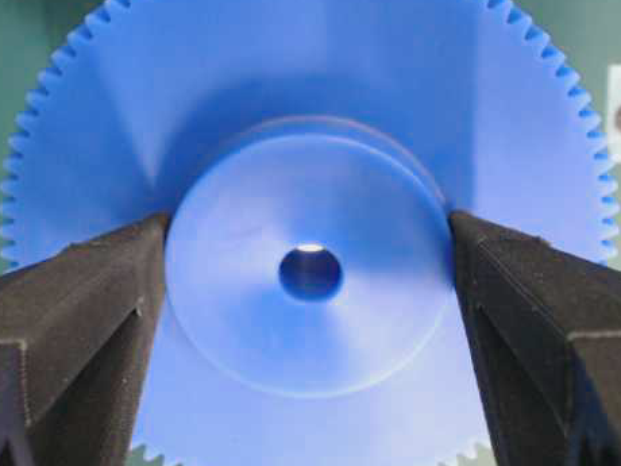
Under 30 cm from the camera, the surface at x=191, y=309? Return a boolean.
true

Checking: how far is the surface at x=567, y=147 from the surface at x=563, y=19 (cm)?
10.5

Judging by depth only, is the surface at x=91, y=316 nearer to the viewer than the surface at x=108, y=115? Return a boolean.
true

Now determine: the surface at x=87, y=11 or the surface at x=567, y=147, which is farther from the camera?
surface at x=87, y=11

which is deeper the surface at x=563, y=19 or the surface at x=517, y=130
surface at x=563, y=19

